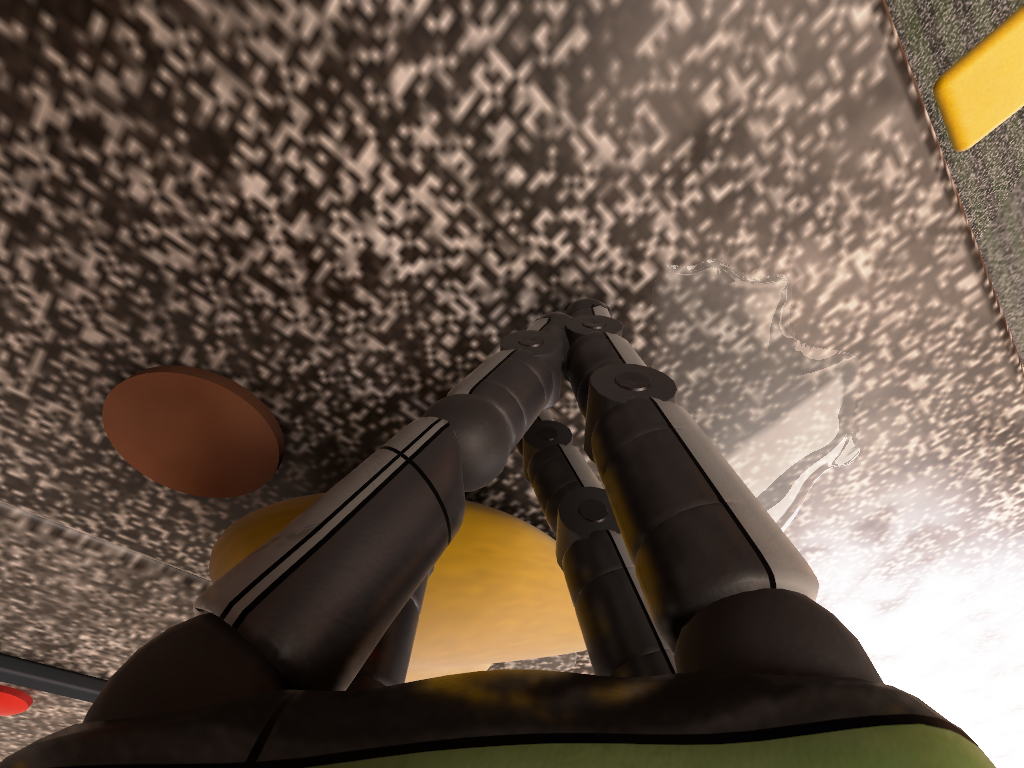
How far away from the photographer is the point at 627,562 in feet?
0.285

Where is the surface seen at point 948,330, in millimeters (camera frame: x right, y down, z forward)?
(167, -20, 152)

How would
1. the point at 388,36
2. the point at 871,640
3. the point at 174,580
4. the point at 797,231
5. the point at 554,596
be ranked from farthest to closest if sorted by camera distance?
1. the point at 871,640
2. the point at 174,580
3. the point at 554,596
4. the point at 797,231
5. the point at 388,36

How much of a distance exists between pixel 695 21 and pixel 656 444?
11.1 cm

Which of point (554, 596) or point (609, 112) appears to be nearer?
point (609, 112)

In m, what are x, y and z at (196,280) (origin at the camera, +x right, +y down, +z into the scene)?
(-0.100, -0.033, 0.127)

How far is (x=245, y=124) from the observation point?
0.107 m

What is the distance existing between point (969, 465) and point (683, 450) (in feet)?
0.766

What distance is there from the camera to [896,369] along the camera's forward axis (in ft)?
0.525

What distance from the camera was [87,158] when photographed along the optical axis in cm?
10.9

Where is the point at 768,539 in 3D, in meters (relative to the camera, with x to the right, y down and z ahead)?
(0.031, 0.019, 0.049)

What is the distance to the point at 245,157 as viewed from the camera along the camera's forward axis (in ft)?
0.363

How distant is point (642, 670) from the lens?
6.9 centimetres

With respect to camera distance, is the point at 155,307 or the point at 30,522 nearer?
the point at 155,307

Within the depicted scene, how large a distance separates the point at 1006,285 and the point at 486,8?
5.801 ft

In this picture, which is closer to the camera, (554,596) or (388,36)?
(388,36)

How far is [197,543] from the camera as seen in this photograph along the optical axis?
0.187 meters

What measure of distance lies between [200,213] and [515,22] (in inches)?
4.02

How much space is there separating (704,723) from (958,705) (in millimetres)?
544

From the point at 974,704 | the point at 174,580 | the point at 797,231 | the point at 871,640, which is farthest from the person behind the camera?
the point at 974,704

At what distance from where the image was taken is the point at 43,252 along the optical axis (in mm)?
120

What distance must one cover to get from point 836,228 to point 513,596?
173 mm

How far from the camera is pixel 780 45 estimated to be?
0.345 feet
